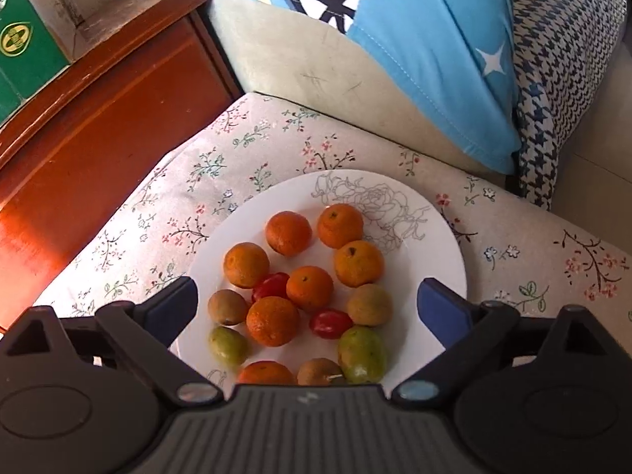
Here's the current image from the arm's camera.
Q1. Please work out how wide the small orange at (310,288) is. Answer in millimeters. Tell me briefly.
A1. The small orange at (310,288): about 29 mm.

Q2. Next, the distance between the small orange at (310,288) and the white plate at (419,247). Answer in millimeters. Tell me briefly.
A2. About 74 mm apart.

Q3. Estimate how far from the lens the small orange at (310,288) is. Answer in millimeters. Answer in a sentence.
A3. Its depth is about 226 mm.

